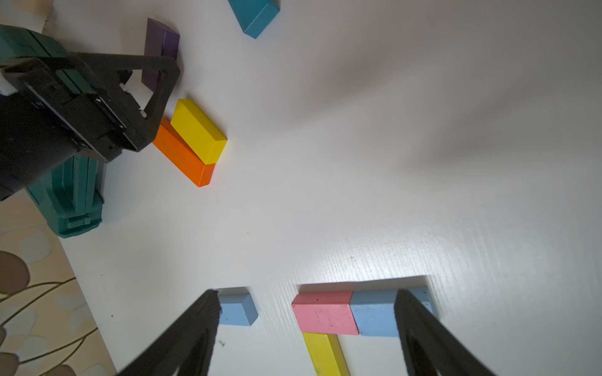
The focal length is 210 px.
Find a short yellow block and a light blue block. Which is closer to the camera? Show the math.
Short yellow block: at (203, 137), depth ≈ 20.4 cm
Light blue block: at (239, 312), depth ≈ 23.5 cm
Comparison: 20.4 < 23.5
Closer to the camera: short yellow block
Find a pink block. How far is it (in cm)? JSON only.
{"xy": [323, 310], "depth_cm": 18.2}
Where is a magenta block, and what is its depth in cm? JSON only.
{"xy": [161, 42], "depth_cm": 19.8}
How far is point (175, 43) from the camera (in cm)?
20.5
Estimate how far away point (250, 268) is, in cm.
23.0
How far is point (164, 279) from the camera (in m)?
0.310
